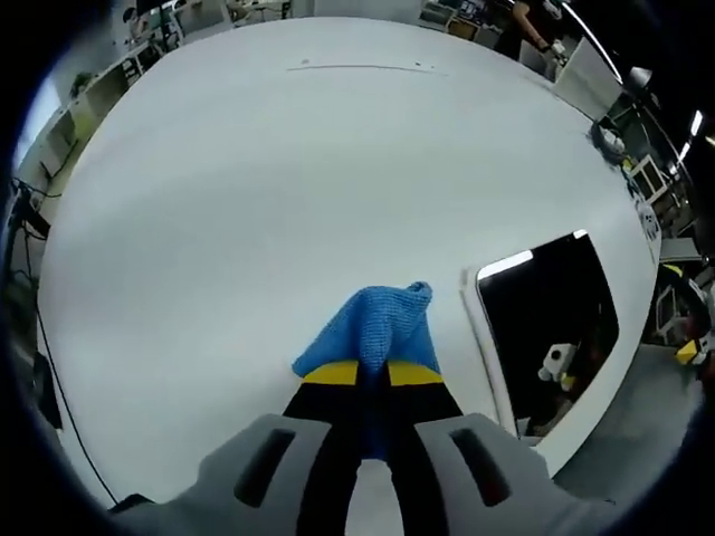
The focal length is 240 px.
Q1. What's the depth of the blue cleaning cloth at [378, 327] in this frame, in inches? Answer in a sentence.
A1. The blue cleaning cloth at [378, 327] is at a depth of 4.4 in.

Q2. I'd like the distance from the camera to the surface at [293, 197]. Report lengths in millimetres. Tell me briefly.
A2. The surface at [293, 197] sits 171 mm from the camera.

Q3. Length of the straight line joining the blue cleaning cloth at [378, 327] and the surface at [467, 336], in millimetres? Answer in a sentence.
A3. A string stretched from the blue cleaning cloth at [378, 327] to the surface at [467, 336] would measure 74 mm.

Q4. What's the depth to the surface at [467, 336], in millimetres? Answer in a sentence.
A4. Looking through the camera, the surface at [467, 336] is about 146 mm away.

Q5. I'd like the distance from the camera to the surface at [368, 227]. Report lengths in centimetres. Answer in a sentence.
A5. From the lens, the surface at [368, 227] is about 16.7 cm away.

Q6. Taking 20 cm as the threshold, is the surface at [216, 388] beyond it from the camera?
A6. No

